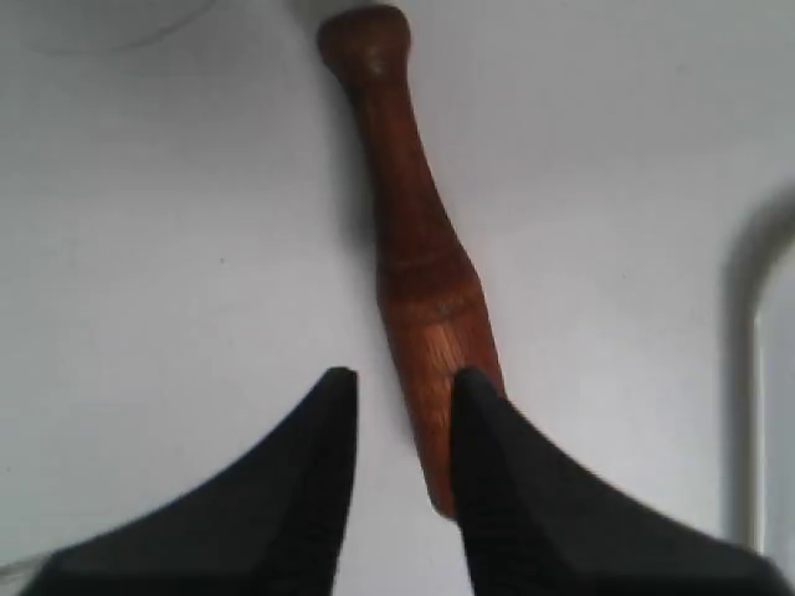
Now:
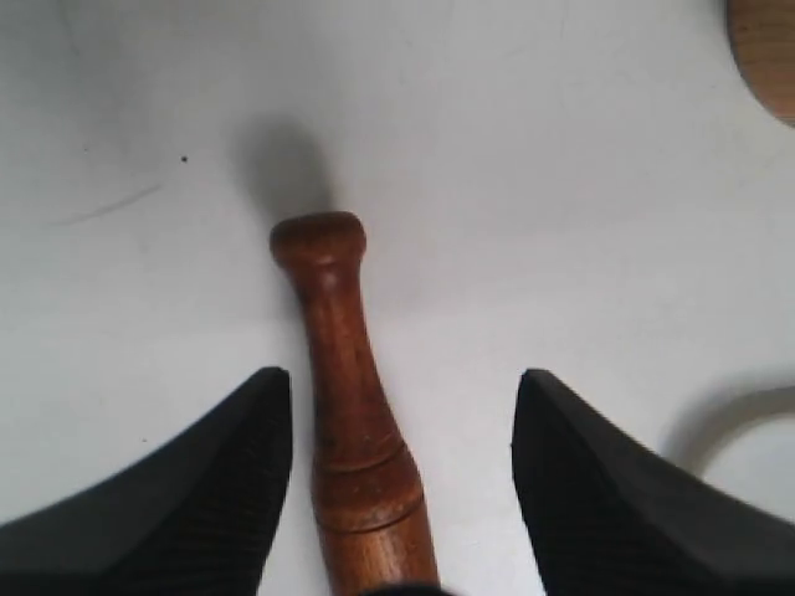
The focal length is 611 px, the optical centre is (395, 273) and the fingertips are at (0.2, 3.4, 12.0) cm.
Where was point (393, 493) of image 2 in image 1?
[453, 287]
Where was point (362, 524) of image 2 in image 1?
[425, 316]
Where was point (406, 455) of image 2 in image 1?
[465, 255]
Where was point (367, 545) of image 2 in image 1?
[431, 337]
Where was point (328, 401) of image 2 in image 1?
[385, 202]
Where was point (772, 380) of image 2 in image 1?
out of view
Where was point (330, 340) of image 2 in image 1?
[382, 141]
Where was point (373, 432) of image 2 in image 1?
[429, 230]
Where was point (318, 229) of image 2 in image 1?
[362, 17]
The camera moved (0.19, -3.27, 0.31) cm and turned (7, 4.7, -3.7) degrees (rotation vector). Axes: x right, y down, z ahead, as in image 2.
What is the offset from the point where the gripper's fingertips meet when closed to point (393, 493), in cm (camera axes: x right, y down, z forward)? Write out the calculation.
Same point in image 1: (453, 287)
Lens distortion: small
With the camera's turn undone = (453, 287) rotated by (-7, -4.7, 3.7) degrees = (400, 364)
Shift in y = 364 - 493 = -129 px
Pixels from centre = 364 - 273 = 91 px
Depth = (focal length * move down - pixels from centre * move ahead) / shift = (611 * (-3.27) - 91 * 0.31) / (-129) = (-1997.97 - 28.21) / (-129) = -2026.18 / (-129) = 15.7 cm
Right of the camera = (x - centre x) * depth / focal length = (393 - 395) * 15.7 / 611 = -0.1 cm
Down from the camera = (y - centre y) * depth / focal length = (493 - 273) * 15.7 / 611 = 5.7 cm
From the fingertips = (right, down, depth) - fingertips = (-0.1, 5.7, 15.7) - (0.2, 3.4, 12.0) = (-0.3, 2.3, 3.7) cm
Between the fingers? no
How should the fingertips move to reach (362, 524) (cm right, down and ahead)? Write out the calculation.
Same point in image 1: (425, 316)
Lens distortion: small
With the camera's turn undone = (425, 316) rotated by (-7, -4.7, 3.7) degrees = (370, 392)
Shift in y = 392 - 524 = -132 px
Pixels from centre = 392 - 273 = 119 px
Depth = (focal length * move down - pixels from centre * move ahead) / shift = (611 * (-3.27) - 119 * 0.31) / (-132) = (-1997.97 - 36.89) / (-132) = -2034.86 / (-132) = 15.4 cm
Right of the camera = (x - centre x) * depth / focal length = (362 - 395) * 15.4 / 611 = -0.8 cm
Down from the camera = (y - centre y) * depth / focal length = (524 - 273) * 15.4 / 611 = 6.3 cm
From the fingertips = (right, down, depth) - fingertips = (-0.8, 6.3, 15.4) - (0.2, 3.4, 12.0) = (-1.0, 2.9, 3.4) cm
Between the fingers? no
